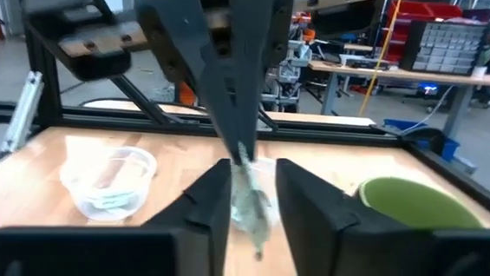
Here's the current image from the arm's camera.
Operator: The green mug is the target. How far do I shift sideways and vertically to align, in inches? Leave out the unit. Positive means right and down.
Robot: [6.0, 3.8]
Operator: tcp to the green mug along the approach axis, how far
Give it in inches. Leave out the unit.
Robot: 4.3
